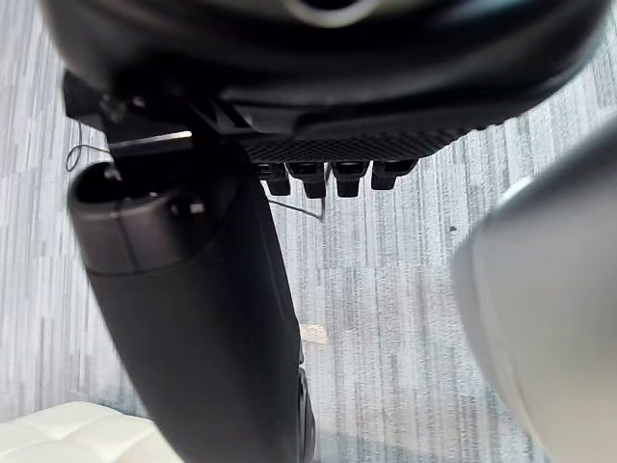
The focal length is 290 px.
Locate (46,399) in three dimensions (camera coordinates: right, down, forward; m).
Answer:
(-0.977, 0.601, 1.039)

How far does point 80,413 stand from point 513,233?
112.8cm

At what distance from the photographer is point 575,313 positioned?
0.154m

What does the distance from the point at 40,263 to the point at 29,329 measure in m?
0.263

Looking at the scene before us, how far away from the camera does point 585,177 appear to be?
0.528ft

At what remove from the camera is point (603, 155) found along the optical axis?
16.5cm

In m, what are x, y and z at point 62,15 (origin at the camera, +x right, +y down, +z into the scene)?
(-0.031, -0.027, 0.035)

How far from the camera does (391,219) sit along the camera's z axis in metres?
0.652

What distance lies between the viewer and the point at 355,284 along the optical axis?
0.664 meters

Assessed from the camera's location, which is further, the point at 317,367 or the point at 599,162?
the point at 317,367

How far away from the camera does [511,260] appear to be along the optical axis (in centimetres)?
18.9

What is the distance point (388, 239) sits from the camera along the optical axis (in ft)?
2.130

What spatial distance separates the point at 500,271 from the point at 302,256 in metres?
0.550

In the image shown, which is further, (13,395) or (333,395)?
(13,395)

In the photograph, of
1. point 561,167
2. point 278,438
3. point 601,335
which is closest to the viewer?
point 278,438

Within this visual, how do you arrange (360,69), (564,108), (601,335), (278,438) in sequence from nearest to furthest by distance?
(360,69), (278,438), (601,335), (564,108)

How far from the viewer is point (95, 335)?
3.145ft

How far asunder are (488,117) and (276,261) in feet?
0.181

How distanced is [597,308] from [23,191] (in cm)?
188.5

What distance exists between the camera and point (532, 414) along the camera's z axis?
19.4cm

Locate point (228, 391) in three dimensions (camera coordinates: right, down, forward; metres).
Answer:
(-0.016, 0.029, 0.054)

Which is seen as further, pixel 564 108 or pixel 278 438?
pixel 564 108

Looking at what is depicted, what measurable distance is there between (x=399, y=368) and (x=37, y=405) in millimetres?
1350
